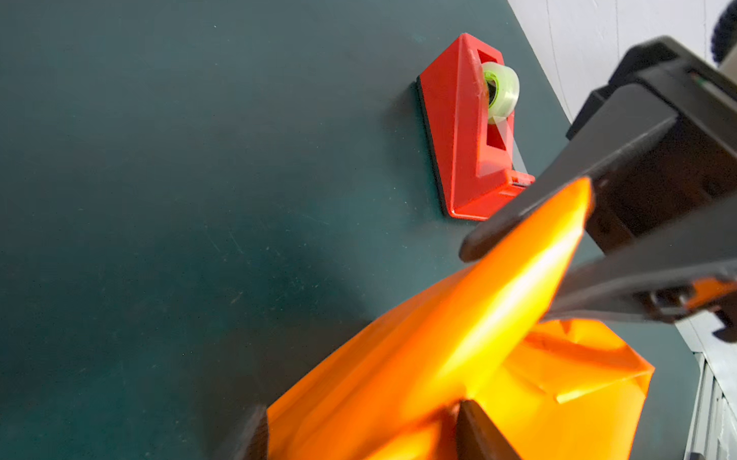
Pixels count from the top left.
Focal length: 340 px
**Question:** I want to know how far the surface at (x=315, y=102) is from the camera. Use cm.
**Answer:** Approx. 27.0 centimeters

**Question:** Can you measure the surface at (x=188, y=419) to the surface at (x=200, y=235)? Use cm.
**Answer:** Approx. 8.8 centimeters

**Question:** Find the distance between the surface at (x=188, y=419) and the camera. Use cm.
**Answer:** Approx. 16.1 centimeters

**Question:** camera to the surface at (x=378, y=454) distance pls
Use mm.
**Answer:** Approx. 75 millimeters

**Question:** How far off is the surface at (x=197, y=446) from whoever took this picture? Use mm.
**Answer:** Approx. 160 millimeters

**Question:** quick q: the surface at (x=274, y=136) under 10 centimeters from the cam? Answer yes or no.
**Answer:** No

